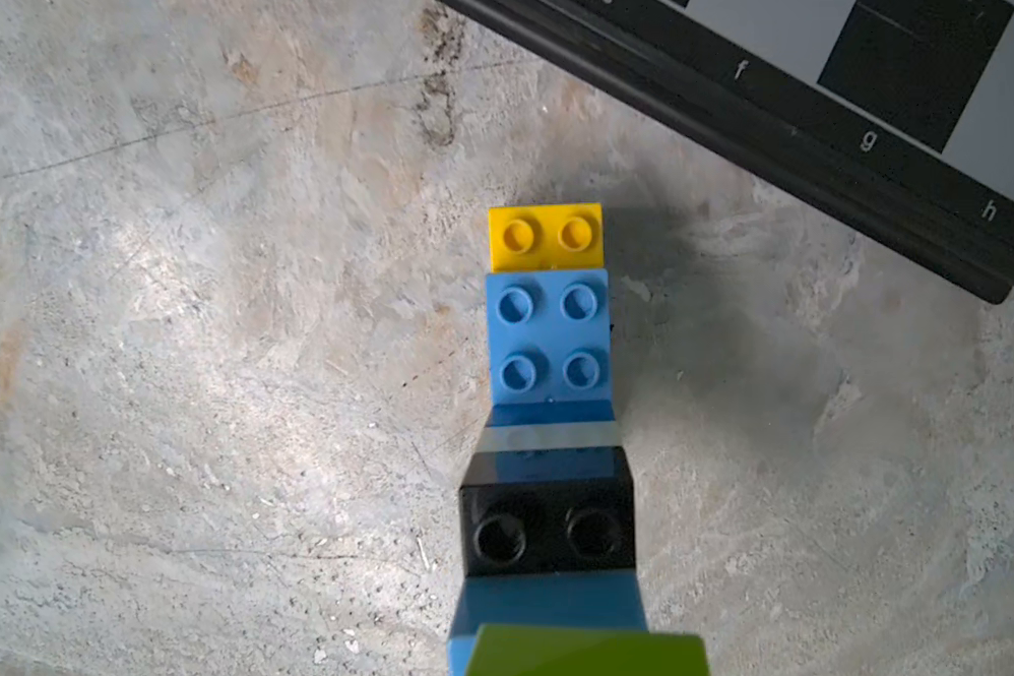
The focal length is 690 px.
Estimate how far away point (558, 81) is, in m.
0.217
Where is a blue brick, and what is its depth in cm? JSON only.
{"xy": [548, 325], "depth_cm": 17.2}
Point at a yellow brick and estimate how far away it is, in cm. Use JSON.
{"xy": [542, 236], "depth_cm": 18.0}
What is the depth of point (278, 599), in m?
0.251
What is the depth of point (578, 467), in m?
0.137
